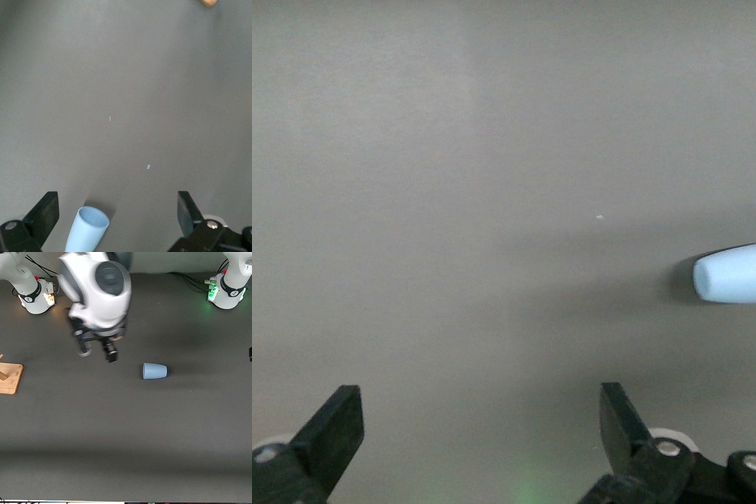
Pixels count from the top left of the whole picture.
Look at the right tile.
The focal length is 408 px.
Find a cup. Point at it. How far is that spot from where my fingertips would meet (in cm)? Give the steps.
Where the fingertips would meet: at (482, 410), depth: about 16.4 cm
Cup: at (752, 271), depth: about 48.2 cm
Forward = object depth - fingertip depth = 48.2 - 16.4 = 31.8 cm
Right of the fingertips: about 30.1 cm
Down from the fingertips: about -4.4 cm
Straight-line distance = sqrt(forward^2 + right^2 + down^2) = sqrt(31.8^2 + 30.1^2 + (-4.4)^2) = 44.0 cm
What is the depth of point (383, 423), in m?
0.587
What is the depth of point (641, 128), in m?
0.495
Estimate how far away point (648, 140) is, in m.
0.499
